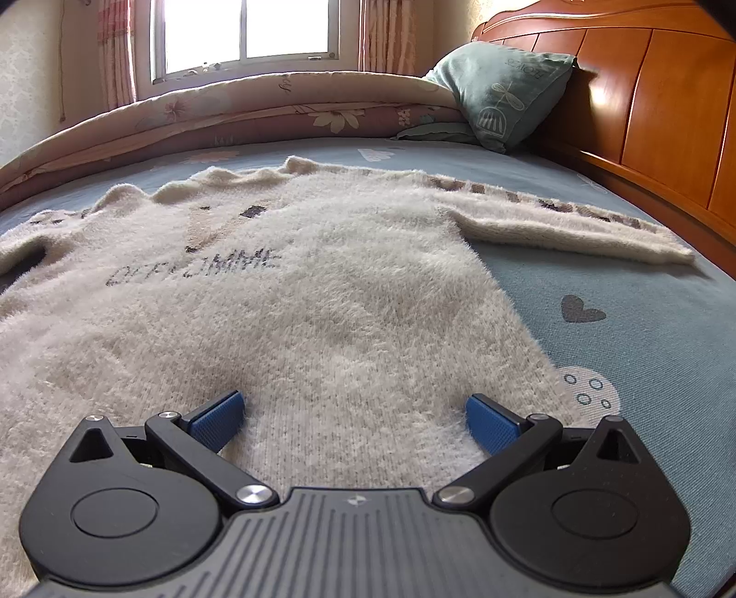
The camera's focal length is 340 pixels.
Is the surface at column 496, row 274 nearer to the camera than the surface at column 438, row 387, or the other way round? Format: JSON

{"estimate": "surface at column 438, row 387"}

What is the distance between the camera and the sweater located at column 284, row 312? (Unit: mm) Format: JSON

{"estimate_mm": 191}

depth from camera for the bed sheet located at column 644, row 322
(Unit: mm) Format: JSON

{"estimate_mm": 199}

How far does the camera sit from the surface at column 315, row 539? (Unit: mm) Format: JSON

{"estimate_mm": 45}

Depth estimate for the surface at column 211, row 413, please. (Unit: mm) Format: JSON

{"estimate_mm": 104}

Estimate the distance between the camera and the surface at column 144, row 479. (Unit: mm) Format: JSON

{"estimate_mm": 53}

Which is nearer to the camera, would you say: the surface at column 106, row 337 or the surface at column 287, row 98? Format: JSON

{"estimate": "surface at column 106, row 337"}

